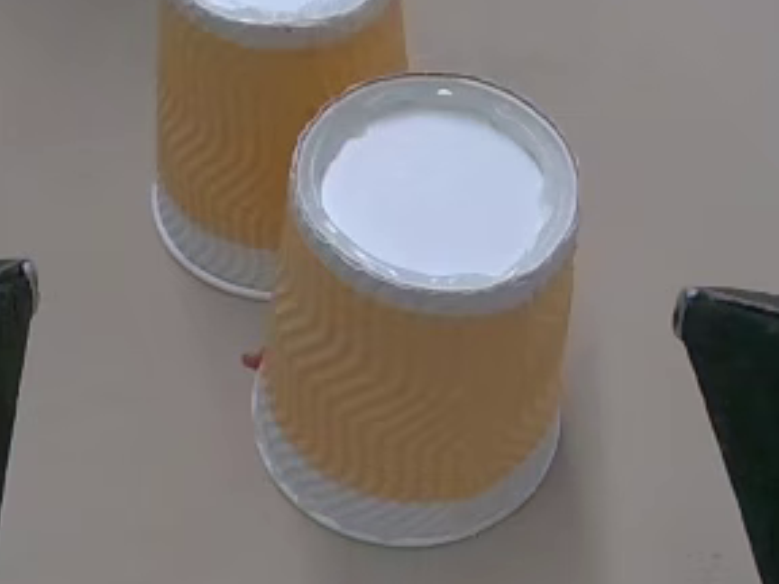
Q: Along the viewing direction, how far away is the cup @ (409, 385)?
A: 19.9 cm.
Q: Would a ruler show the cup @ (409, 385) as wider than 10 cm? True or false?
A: False.
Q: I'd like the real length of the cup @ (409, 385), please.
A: 10.3 cm.
